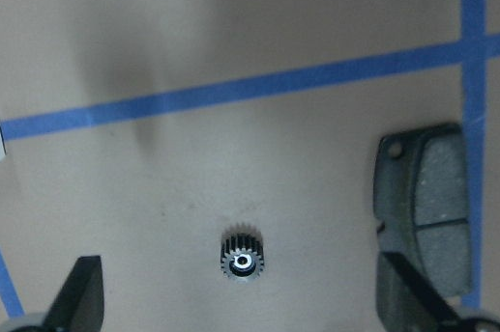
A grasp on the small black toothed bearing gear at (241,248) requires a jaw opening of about 2.1 centimetres.
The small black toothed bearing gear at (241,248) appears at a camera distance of 21.8 centimetres.
